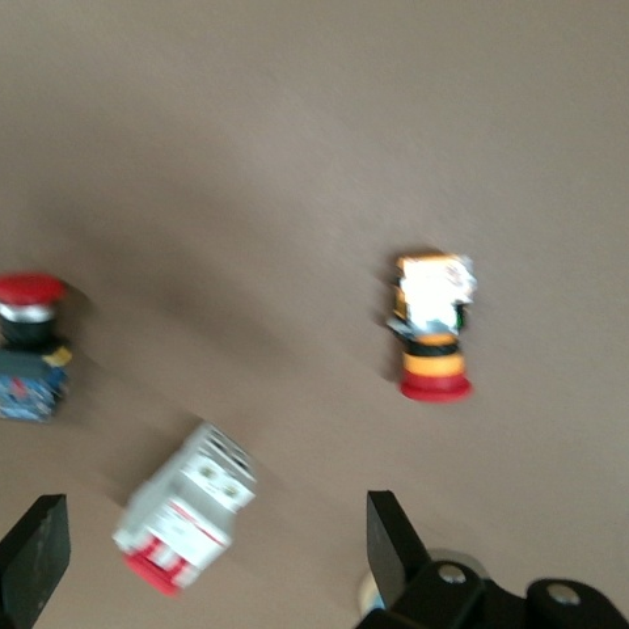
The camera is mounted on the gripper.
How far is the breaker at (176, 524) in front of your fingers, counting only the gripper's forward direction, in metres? 0.084
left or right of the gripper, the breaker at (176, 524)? left
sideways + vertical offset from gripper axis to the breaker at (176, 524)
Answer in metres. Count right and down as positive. [-0.026, 0.055]
